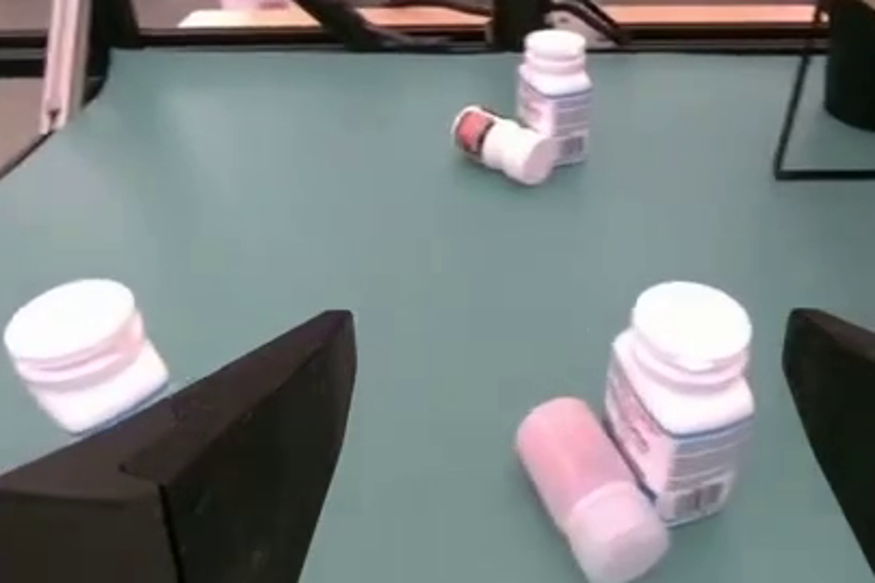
The distance from the fingertips to the white bottle at [678, 397] is 0.14m.
